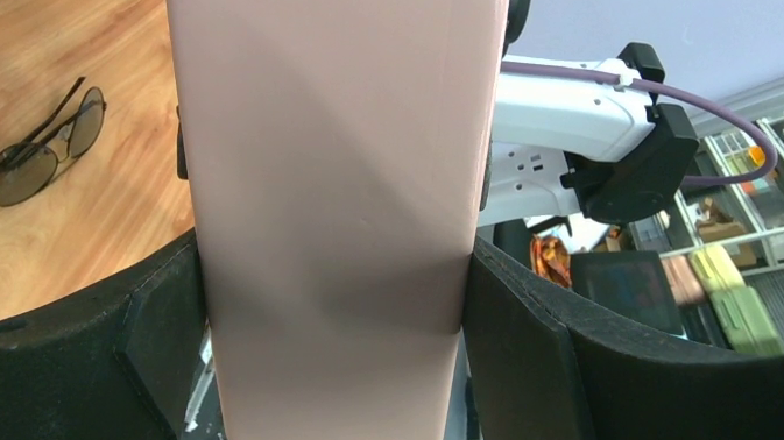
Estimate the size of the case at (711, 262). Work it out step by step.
True size ≈ 29.8 cm
Edge pixels: (704, 248), (725, 288)
Size in pixels = √((725 - 704)² + (288 - 248)²) = 45 px
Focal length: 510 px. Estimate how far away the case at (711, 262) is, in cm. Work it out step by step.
Depth = focal length · true size / size in pixels = 510 · 29.8 / 45 = 337.7 cm
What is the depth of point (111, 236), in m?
0.444
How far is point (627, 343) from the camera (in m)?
0.066
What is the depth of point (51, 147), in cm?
42.9
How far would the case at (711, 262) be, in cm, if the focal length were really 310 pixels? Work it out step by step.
Depth = focal length · true size / size in pixels = 310 · 29.8 / 45 = 205.3 cm
